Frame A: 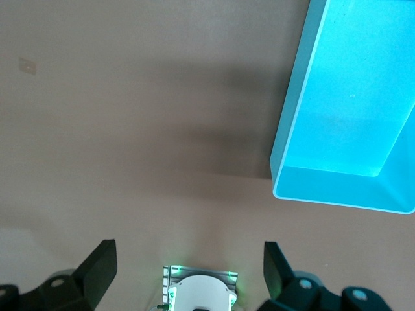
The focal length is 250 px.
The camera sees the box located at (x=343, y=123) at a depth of 452 millimeters.
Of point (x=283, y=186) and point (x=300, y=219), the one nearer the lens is point (x=283, y=186).
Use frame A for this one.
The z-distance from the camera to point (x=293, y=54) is 405 millimeters.
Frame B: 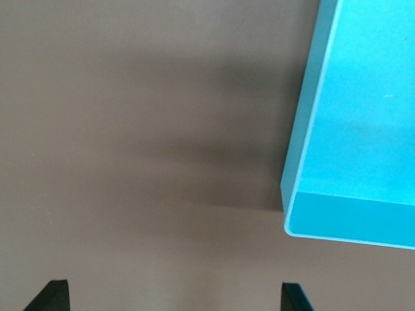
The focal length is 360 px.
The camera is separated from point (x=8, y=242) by 576 millimeters.
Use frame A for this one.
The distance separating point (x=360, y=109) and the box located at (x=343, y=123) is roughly 36 millimeters.
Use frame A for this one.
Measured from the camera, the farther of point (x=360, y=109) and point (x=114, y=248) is point (x=360, y=109).
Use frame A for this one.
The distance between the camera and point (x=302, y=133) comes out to 466 millimeters.
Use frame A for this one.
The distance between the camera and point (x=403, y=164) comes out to 440 millimeters.
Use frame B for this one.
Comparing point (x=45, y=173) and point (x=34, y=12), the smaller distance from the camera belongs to point (x=34, y=12).
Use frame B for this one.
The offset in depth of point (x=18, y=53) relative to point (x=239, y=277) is -129 millimeters.
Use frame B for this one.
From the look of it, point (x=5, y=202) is 547 millimeters from the camera.
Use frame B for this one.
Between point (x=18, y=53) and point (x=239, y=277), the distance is 464 millimeters.
